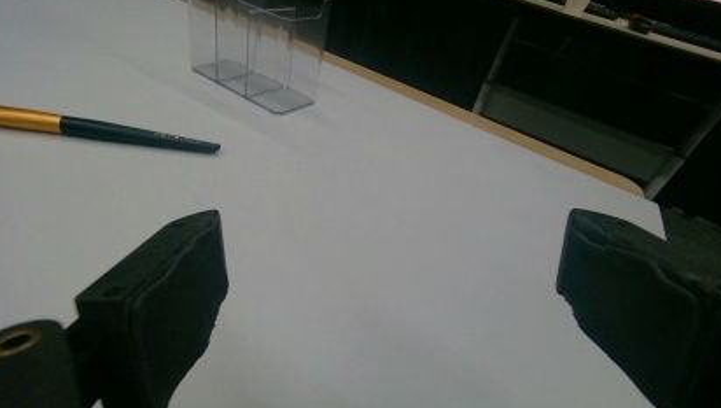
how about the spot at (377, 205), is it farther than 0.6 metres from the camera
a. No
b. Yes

a

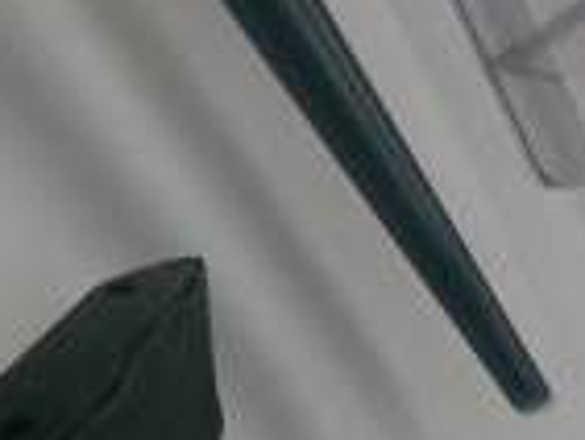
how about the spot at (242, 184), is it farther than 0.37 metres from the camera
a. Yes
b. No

b

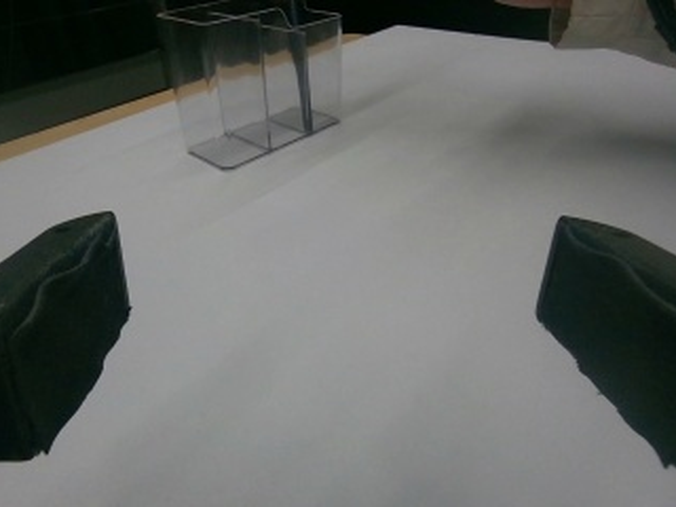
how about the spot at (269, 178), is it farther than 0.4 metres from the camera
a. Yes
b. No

b

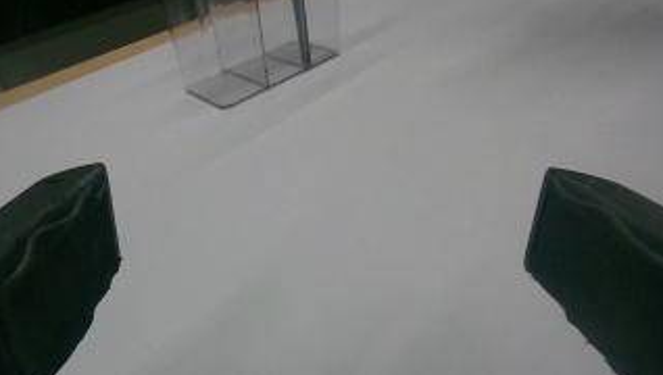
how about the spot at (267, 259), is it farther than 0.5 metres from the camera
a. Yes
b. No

b

